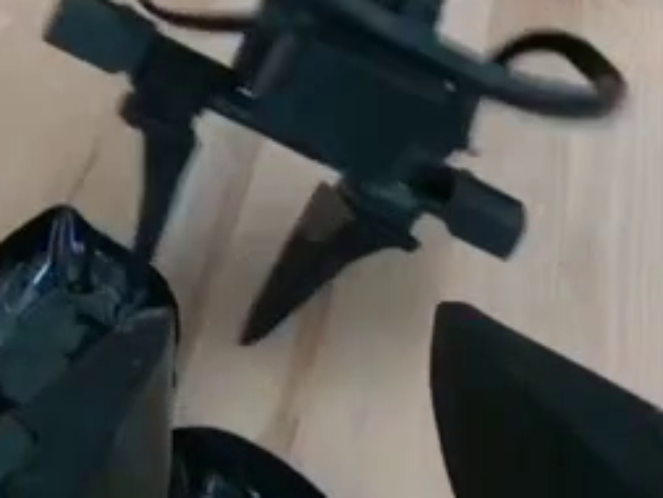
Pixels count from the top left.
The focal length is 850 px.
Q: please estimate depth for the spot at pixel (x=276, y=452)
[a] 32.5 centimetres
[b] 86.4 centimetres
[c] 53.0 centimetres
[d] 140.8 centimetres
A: [a] 32.5 centimetres
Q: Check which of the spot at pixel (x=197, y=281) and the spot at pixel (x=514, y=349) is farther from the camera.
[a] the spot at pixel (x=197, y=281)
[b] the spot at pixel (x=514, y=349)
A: [a] the spot at pixel (x=197, y=281)
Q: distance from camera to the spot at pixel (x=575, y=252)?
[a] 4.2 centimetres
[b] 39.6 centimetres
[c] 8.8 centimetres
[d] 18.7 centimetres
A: [b] 39.6 centimetres
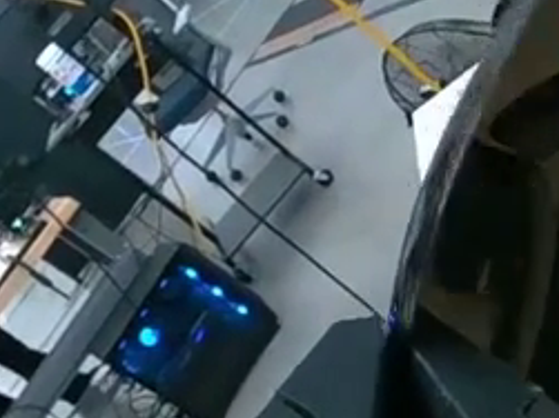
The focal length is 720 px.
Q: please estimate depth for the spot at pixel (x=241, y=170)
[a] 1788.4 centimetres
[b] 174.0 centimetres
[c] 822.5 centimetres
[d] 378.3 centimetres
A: [d] 378.3 centimetres
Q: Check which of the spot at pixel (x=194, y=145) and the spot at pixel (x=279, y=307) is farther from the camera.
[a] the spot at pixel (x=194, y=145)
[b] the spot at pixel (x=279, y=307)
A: [a] the spot at pixel (x=194, y=145)
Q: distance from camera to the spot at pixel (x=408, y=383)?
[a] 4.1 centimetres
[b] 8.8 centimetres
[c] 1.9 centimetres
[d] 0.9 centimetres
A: [b] 8.8 centimetres
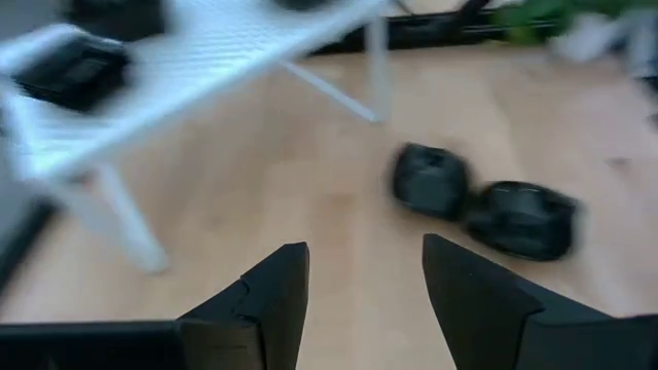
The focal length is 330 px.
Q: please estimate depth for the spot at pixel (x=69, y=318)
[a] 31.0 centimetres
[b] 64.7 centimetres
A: [a] 31.0 centimetres
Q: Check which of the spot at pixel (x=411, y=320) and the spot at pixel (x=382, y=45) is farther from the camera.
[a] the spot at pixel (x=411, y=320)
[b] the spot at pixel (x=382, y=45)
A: [b] the spot at pixel (x=382, y=45)
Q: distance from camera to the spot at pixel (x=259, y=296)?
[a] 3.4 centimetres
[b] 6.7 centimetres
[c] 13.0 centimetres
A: [b] 6.7 centimetres
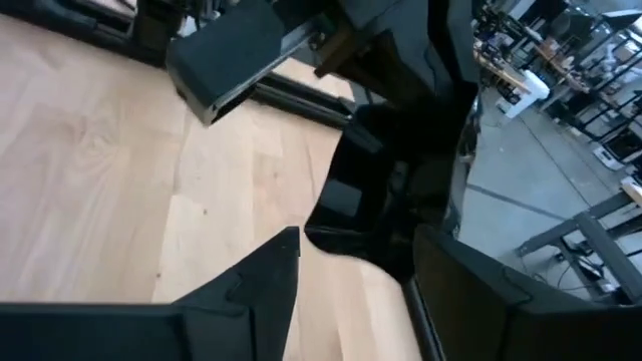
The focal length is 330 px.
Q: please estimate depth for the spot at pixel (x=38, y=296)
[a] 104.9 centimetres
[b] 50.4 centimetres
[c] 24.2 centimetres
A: [c] 24.2 centimetres
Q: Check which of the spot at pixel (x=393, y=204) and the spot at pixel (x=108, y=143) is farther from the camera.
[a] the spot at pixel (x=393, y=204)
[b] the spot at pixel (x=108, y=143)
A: [b] the spot at pixel (x=108, y=143)
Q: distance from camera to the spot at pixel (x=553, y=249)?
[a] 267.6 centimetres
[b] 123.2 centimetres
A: [a] 267.6 centimetres
